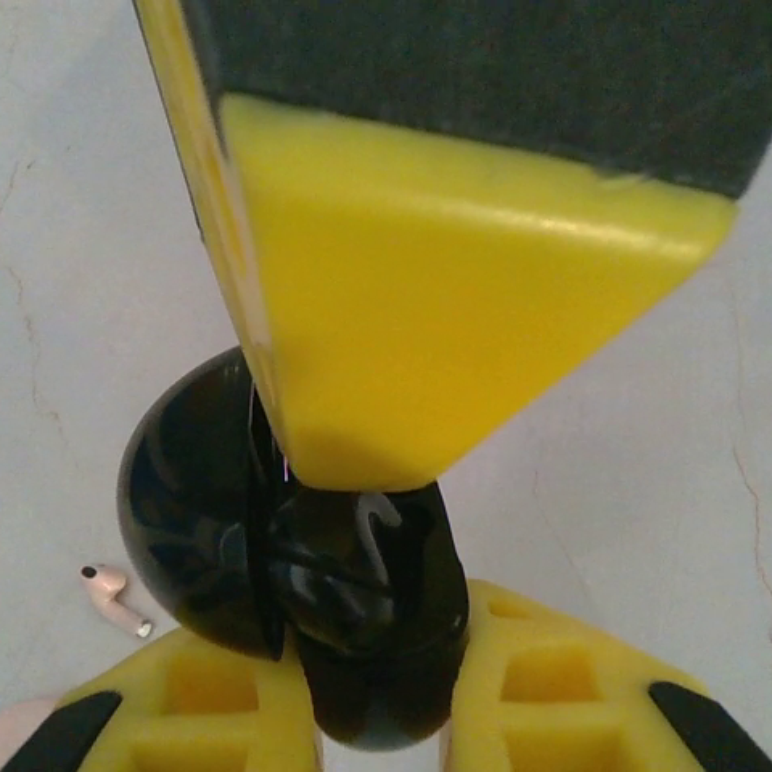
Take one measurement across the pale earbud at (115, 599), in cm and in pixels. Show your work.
True span ≈ 2.7 cm
Opposite edges: (97, 564), (133, 634)
Span in the image = √((133 − 97)² + (634 − 564)²) = 79 px
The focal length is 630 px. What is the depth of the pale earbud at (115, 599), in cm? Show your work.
Depth = focal length × true span ÷ span in the image = 630 × 2.7 ÷ 79 = 21.5 cm
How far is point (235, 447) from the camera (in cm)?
7.0
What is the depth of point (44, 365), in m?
0.291
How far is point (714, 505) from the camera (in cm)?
19.8
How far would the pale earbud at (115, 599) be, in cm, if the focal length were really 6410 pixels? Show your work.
Depth = focal length × true span ÷ span in the image = 6410 × 2.7 ÷ 79 = 219.1 cm
